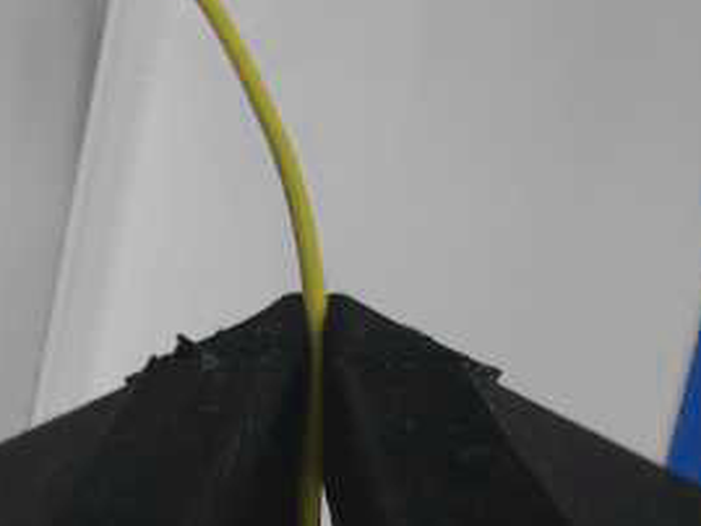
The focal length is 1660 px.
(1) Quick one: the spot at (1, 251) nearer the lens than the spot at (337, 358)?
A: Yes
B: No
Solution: B
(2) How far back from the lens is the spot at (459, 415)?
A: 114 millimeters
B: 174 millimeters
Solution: A
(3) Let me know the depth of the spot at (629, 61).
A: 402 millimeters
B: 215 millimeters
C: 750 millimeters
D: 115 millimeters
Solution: B
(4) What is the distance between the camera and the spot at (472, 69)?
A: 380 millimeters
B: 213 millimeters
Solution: B
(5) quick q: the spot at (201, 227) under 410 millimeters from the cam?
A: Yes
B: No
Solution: A
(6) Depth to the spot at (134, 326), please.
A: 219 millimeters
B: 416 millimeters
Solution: A
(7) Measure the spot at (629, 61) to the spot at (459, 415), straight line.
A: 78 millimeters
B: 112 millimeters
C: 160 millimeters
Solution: B
